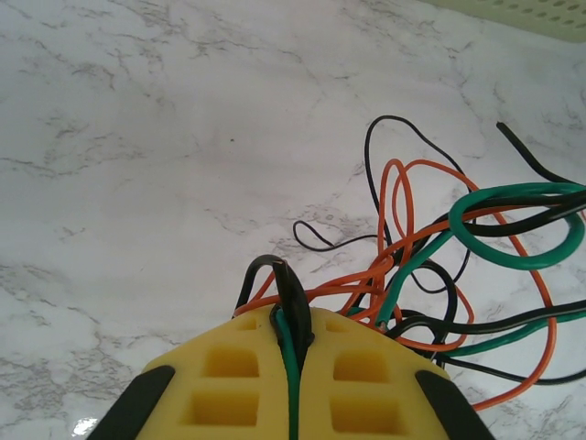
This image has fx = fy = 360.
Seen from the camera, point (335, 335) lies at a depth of 0.08 m.
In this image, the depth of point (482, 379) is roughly 0.28 m.
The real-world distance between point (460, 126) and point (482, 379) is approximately 0.20 m.
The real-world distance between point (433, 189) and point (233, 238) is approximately 0.16 m.
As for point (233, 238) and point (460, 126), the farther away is point (460, 126).
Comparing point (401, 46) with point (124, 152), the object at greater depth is point (401, 46).
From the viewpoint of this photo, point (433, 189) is 0.28 m away.
